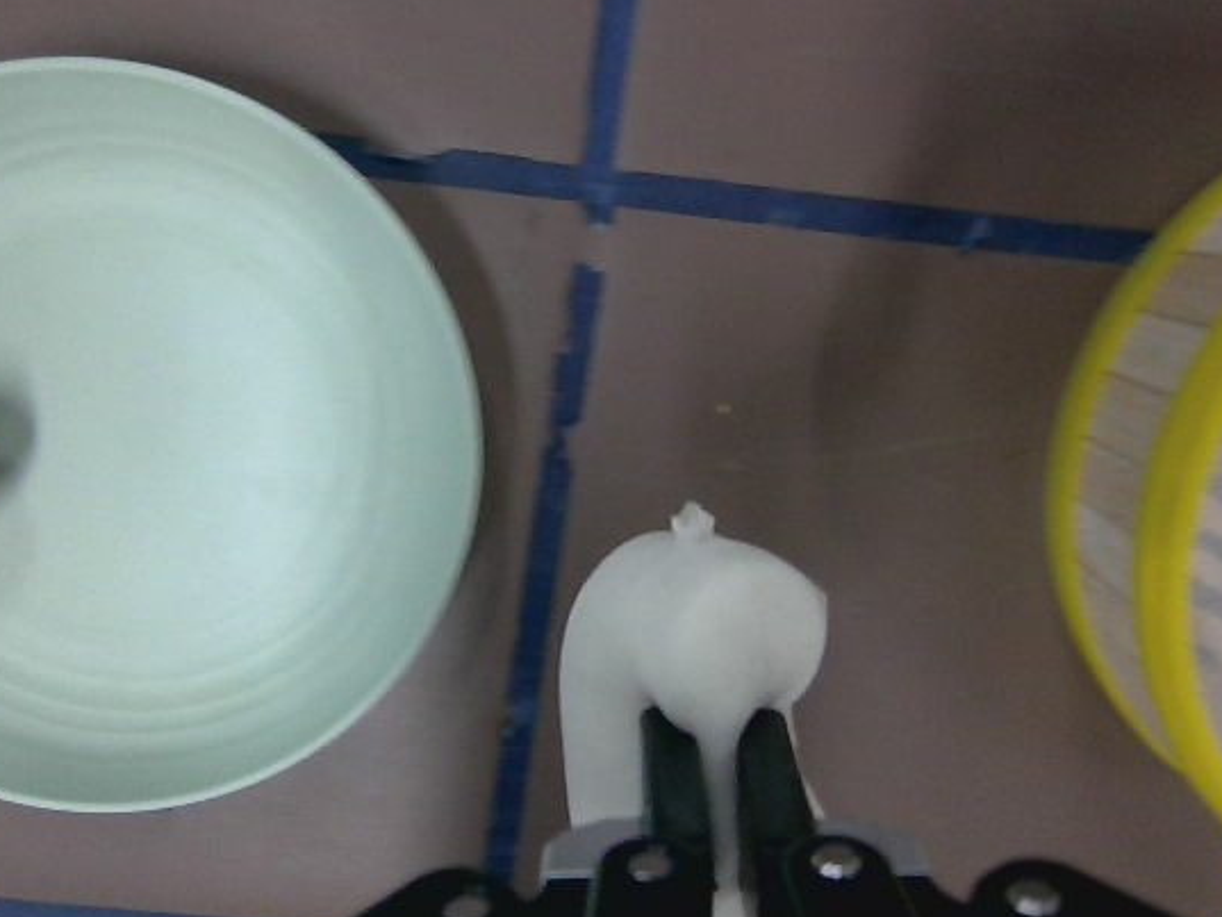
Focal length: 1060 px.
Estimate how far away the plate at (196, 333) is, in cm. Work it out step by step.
Real size ~ 19.3 cm
Opposite edges: (187, 76), (187, 802)
Size in the image = 802 - 76 = 726 px
Distance from the camera = focal length * real size / size in the image = 1060 * 19.3 / 726 = 28.2 cm
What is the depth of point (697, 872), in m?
0.114
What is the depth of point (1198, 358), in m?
0.212
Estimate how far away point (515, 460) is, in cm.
30.8
